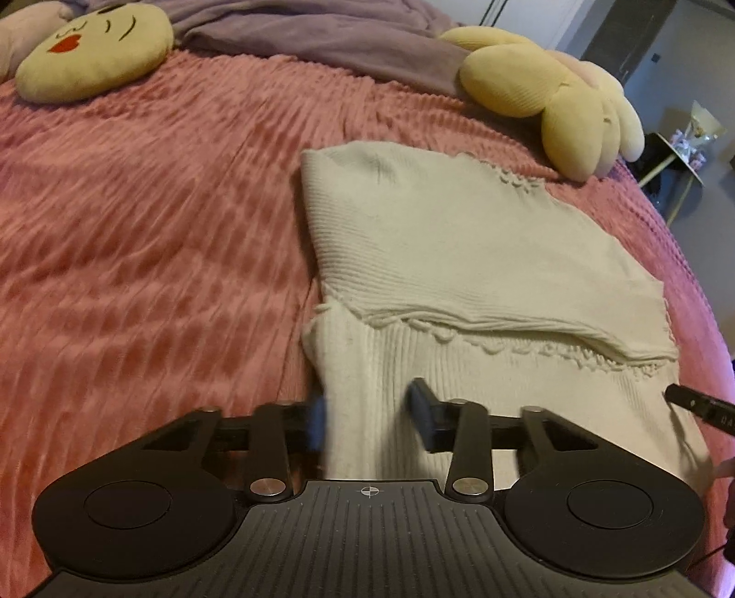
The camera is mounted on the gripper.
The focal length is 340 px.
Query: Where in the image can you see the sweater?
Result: 460,258
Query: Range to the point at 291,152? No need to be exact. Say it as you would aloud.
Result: twenty-eight centimetres
